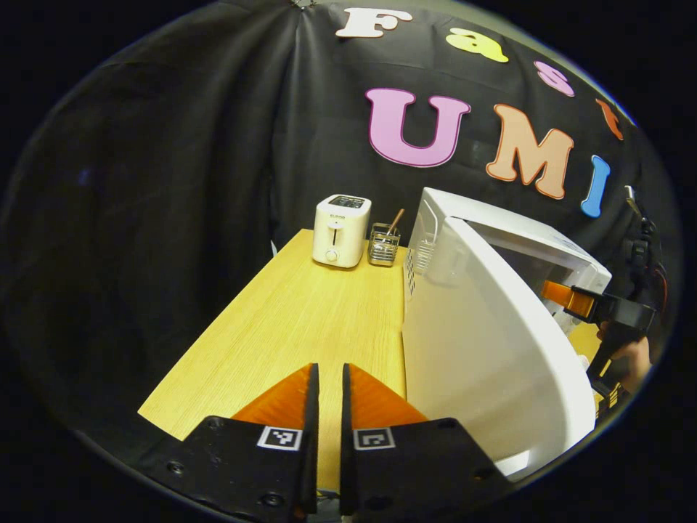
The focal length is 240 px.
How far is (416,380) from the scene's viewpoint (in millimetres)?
255

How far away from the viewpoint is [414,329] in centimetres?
33.0

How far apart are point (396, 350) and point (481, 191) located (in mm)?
598

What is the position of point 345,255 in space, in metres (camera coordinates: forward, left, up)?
(0.563, 0.006, 0.017)

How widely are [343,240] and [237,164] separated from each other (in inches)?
15.32

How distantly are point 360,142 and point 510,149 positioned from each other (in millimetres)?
483

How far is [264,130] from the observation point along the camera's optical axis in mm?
587

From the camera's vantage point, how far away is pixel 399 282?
0.572 meters

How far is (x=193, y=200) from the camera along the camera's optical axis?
421 millimetres

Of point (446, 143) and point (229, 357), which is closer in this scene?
point (229, 357)

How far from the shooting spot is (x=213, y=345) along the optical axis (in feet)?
0.966

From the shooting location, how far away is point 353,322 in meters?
0.411

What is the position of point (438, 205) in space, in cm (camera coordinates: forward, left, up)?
(35.2, -14.8, 10.3)

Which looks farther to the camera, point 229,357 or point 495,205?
point 495,205

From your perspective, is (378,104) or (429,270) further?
(378,104)

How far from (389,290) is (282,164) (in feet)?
1.848

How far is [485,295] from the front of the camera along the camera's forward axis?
6.46 inches

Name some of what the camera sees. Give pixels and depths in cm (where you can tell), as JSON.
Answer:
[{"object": "open door", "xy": [488, 348], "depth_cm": 13.7}, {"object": "white toaster", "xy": [341, 229], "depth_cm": 53.3}, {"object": "wire holder", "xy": [383, 243]}, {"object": "table", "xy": [290, 312], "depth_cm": 40.5}]
